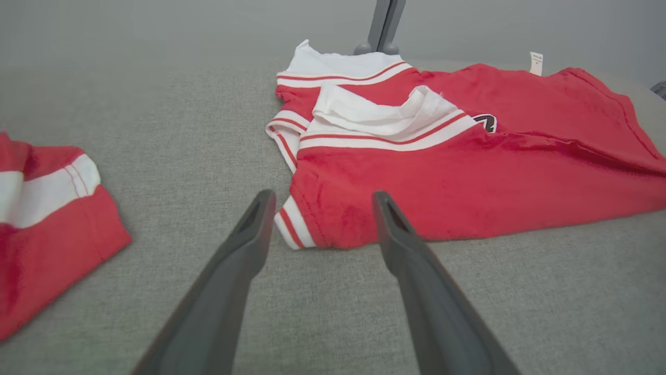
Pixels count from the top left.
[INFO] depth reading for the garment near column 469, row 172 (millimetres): 207
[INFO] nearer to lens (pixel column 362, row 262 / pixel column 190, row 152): pixel column 362, row 262
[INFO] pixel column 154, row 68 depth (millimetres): 275
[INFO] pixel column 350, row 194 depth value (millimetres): 176
